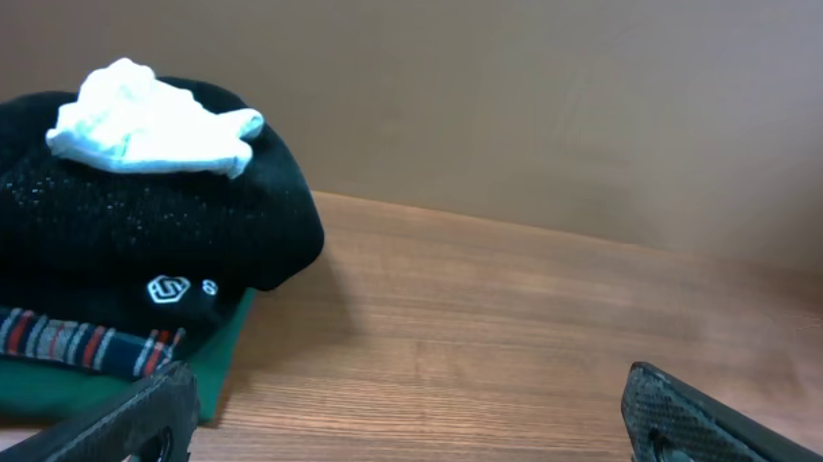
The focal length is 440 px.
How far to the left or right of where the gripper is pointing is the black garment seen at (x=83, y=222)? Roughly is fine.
About 182 mm to the left.

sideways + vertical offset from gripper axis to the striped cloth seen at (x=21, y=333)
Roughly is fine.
Move the gripper 230 mm to the left and 96 mm down.

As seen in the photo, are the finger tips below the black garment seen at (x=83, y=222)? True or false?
True.

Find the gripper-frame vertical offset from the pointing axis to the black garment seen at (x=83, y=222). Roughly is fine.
In the tool frame, the vertical correction needed to align with the black garment seen at (x=83, y=222) is 31 mm down.

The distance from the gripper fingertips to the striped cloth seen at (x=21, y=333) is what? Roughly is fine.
About 281 mm.

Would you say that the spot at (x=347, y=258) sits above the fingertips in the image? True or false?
True.

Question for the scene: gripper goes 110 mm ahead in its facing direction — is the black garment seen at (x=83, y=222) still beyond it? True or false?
True

